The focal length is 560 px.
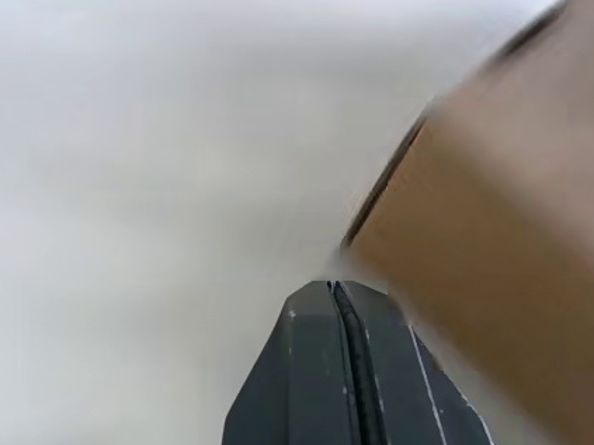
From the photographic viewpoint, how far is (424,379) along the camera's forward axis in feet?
0.208

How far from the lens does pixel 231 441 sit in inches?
2.36

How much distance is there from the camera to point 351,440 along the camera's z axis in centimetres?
5.7

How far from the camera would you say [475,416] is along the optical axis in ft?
0.199

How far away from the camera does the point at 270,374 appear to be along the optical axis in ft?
0.219
